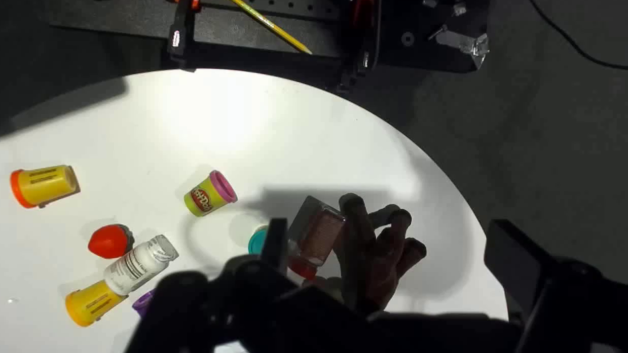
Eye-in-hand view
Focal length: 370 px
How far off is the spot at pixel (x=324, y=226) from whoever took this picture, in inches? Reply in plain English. From where the picture was taken, the spot at pixel (x=324, y=226) is about 21.2 in away.
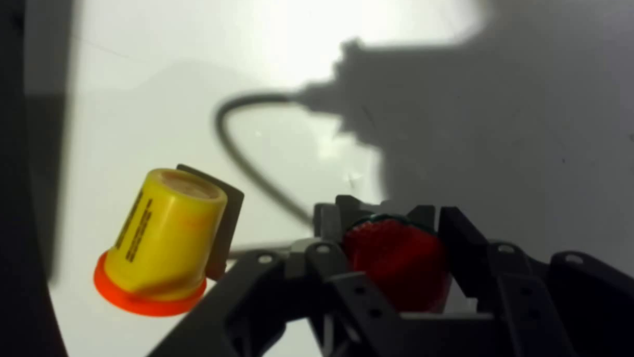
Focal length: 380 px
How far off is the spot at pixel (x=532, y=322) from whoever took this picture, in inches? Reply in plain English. From where the picture was taken, the spot at pixel (x=532, y=322) is about 3.3 in away.
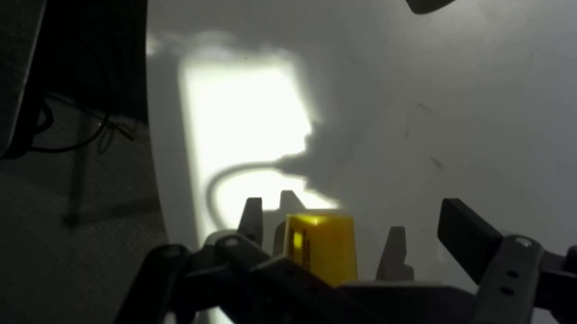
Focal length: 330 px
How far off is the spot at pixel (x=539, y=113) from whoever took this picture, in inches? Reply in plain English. From where the picture was taken, the spot at pixel (x=539, y=113) is about 7.3 in away.
